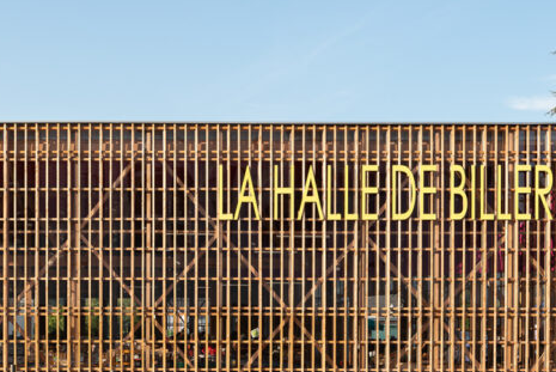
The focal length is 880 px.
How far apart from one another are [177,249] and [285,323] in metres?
3.19

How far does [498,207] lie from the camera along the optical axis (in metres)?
22.4

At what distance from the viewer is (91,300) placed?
21.1 m

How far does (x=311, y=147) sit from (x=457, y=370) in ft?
21.4

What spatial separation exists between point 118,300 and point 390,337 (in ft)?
22.0

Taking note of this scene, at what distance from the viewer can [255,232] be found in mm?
21868

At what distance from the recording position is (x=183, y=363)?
21238mm

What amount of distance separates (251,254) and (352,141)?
12.3 feet

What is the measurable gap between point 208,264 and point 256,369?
9.15 feet

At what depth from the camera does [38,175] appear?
21.3 m

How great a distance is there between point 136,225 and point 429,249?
23.8 ft

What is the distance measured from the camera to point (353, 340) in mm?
21651

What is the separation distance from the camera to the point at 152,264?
21329 millimetres

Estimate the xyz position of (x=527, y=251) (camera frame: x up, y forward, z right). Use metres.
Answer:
(-1.65, 22.45, 6.08)

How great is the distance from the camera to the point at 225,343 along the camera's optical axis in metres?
21.3

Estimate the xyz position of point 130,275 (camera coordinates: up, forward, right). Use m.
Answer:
(-2.19, 21.25, -3.59)

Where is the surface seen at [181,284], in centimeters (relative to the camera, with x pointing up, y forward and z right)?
(-242, 2151, -238)

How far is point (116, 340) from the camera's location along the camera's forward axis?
828 inches
